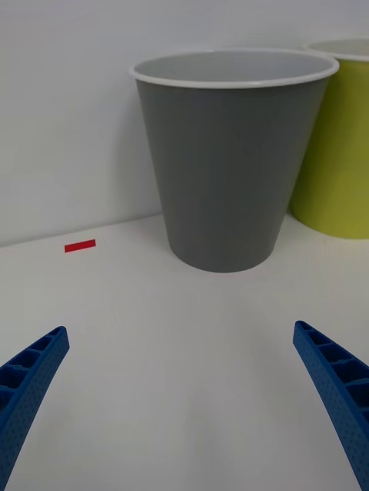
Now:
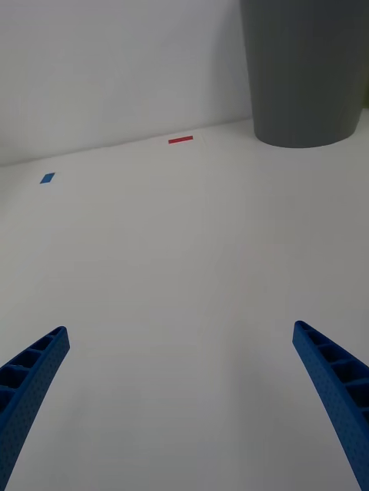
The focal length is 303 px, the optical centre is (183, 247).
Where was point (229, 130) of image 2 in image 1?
[138, 232]
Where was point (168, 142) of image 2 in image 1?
[65, 249]
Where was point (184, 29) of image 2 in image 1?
[74, 126]
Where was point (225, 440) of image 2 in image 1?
out of view
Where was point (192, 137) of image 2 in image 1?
[94, 243]
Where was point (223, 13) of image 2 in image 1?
[122, 112]
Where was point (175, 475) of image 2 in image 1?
out of view
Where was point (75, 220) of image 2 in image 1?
out of view
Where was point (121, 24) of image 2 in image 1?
out of view
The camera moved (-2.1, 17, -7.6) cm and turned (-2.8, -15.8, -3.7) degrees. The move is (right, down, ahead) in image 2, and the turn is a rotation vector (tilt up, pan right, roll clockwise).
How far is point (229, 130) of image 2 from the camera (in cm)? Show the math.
Match in image 1: (138, 232)
Lens distortion: small
Without the rotation = (138, 232) rotated by (2.8, 15.8, 3.7) degrees = (224, 217)
Shift in y = 217 - 130 = 87 px
Pixels from centre = 217 - 247 = -30 px
Depth = (focal length × move down - pixels from centre × move ahead) / shift = (303 × 17 - (-30) × (-7.6)) / 87 = (5151 - 228) / 87 = 4923 / 87 = 56.6 cm
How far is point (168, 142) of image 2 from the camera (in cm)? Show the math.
Match in image 1: (65, 249)
Lens distortion: small
Without the rotation = (65, 249) rotated by (2.8, 15.8, 3.7) degrees = (154, 230)
Shift in y = 230 - 142 = 88 px
Pixels from centre = 230 - 247 = -17 px
Depth = (focal length × move down - pixels from centre × move ahead) / shift = (303 × 17 - (-17) × (-7.6)) / 88 = (5151 - 129.2) / 88 = 5021.8 / 88 = 57.1 cm
